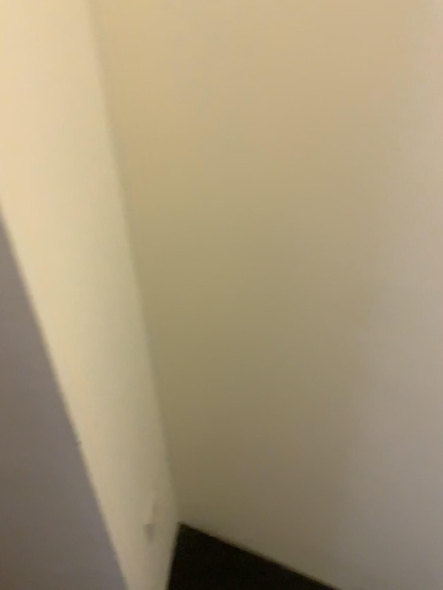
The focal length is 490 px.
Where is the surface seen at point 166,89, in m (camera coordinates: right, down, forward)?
(-0.08, -0.31, 0.76)

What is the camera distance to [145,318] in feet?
3.52

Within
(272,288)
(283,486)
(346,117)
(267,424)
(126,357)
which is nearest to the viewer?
(346,117)

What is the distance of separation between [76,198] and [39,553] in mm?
677

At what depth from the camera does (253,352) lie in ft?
3.24

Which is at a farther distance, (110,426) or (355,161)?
(110,426)

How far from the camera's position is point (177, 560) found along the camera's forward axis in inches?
56.9

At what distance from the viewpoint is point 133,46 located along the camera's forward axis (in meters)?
0.75

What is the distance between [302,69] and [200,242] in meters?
0.35

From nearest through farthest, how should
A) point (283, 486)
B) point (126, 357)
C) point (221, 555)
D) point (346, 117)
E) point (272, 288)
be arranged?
point (346, 117)
point (272, 288)
point (126, 357)
point (283, 486)
point (221, 555)

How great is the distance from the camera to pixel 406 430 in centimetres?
92

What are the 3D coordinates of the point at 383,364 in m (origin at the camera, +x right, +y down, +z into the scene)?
(0.29, 0.13, 0.86)

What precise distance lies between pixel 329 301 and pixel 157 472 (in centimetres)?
70

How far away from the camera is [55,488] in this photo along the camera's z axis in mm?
793

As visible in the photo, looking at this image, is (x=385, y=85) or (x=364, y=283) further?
(x=364, y=283)

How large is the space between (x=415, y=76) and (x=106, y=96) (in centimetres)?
47

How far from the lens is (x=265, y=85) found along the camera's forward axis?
0.69m

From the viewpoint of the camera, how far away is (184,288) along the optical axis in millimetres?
976

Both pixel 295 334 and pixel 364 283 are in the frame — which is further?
pixel 295 334

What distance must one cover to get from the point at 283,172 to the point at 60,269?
359mm

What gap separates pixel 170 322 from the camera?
1.05 m

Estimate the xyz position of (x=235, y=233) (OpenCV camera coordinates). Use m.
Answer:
(0.03, -0.10, 0.85)

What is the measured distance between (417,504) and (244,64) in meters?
0.92
